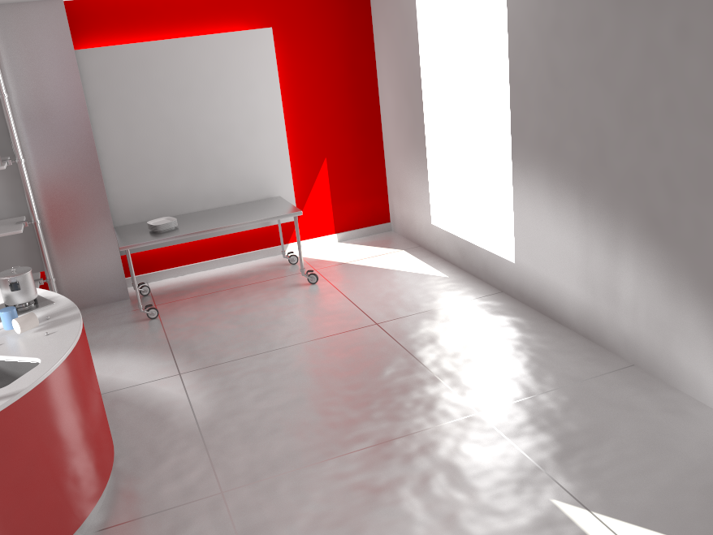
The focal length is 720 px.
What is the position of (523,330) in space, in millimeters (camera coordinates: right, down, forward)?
(1180, 448, 5108)

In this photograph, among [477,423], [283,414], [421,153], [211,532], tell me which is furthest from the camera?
[421,153]

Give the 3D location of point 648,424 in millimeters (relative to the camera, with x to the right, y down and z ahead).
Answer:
(1562, 839, 3875)

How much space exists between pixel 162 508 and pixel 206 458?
440mm

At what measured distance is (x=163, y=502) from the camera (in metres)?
3.64

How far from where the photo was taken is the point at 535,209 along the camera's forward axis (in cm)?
514

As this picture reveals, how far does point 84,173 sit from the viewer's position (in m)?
6.15

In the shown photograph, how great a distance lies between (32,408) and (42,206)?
11.4 ft

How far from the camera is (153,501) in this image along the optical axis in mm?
3665

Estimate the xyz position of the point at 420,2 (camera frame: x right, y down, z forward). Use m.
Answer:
(0.54, -2.26, 6.17)

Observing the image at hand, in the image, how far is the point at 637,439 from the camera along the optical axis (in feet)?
12.3

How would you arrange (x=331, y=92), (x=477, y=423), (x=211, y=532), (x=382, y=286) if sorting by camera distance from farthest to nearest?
(x=331, y=92) > (x=382, y=286) > (x=477, y=423) > (x=211, y=532)

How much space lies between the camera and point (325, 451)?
3.93 metres

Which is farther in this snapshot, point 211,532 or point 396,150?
point 396,150

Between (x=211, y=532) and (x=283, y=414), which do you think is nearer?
(x=211, y=532)

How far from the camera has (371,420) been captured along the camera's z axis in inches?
165

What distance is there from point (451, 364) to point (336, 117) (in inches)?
133

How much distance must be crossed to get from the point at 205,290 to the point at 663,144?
13.7 ft

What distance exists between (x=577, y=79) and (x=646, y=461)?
7.45 ft

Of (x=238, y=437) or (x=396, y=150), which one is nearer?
(x=238, y=437)

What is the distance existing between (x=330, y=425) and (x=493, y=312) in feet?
6.02

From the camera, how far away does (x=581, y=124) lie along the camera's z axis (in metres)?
4.48

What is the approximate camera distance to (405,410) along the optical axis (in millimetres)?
4255
